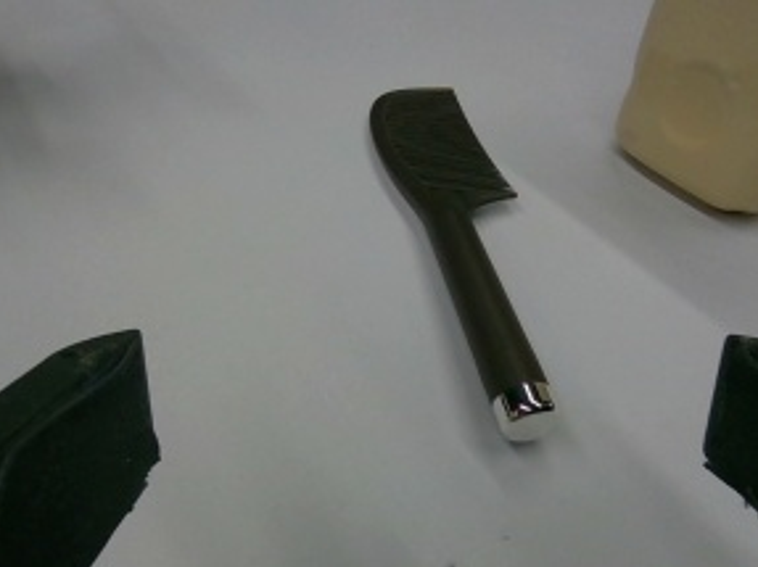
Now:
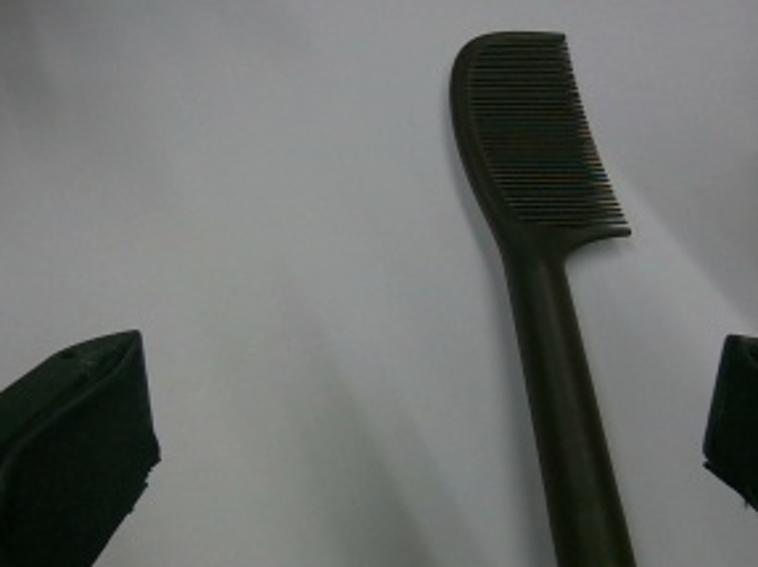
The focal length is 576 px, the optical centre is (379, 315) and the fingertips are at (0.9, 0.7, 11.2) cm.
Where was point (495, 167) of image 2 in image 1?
[409, 161]
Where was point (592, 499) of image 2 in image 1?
[507, 345]
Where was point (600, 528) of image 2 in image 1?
[515, 359]
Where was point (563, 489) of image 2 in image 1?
[484, 342]
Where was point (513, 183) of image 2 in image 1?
[424, 168]
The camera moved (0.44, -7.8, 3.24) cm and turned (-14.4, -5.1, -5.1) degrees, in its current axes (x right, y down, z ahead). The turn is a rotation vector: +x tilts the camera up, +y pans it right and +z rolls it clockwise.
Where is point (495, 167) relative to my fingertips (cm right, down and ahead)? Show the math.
In image 1: (409, 161)
Lens distortion: small
With the camera's turn undone = (409, 161) rotated by (14.4, 5.1, 5.1) degrees = (489, -5)
Parallax in y = -5 - 167 = -172 px
Pixels from centre = -5 - 315 = -320 px
Depth = (focal length · move down - pixels from centre · move ahead) / parallax = (576 · (-7.8) - (-320) · 3.24) / (-172) = (-4492.8 - (-1036.8)) / (-172) = -3456 / (-172) = 20.1 cm
Right of the camera = (x - centre x) · depth / focal length = (495 - 379) · 20.1 / 576 = 4.0 cm
Down from the camera = (y - centre y) · depth / focal length = (167 - 315) · 20.1 / 576 = -5.2 cm
From the fingertips = (right, down, depth) - fingertips = (4.0, -5.2, 20.1) - (0.9, 0.7, 11.2) = (3.1, -5.9, 8.9) cm
Between the fingers? no
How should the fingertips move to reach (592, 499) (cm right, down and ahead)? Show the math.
In image 1: (507, 345)
Lens distortion: small
With the camera's turn undone = (507, 345) rotated by (14.4, 5.1, 5.1) degrees = (568, 212)
Parallax in y = 212 - 499 = -287 px
Pixels from centre = 212 - 315 = -103 px
Depth = (focal length · move down - pixels from centre · move ahead) / parallax = (576 · (-7.8) - (-103) · 3.24) / (-287) = (-4492.8 - (-333.72)) / (-287) = -4159.08 / (-287) = 14.5 cm
Right of the camera = (x - centre x) · depth / focal length = (592 - 379) · 14.5 / 576 = 5.4 cm
Down from the camera = (y - centre y) · depth / focal length = (499 - 315) · 14.5 / 576 = 4.6 cm
From the fingertips = (right, down, depth) - fingertips = (5.4, 4.6, 14.5) - (0.9, 0.7, 11.2) = (4.5, 3.9, 3.3) cm
Between the fingers? no
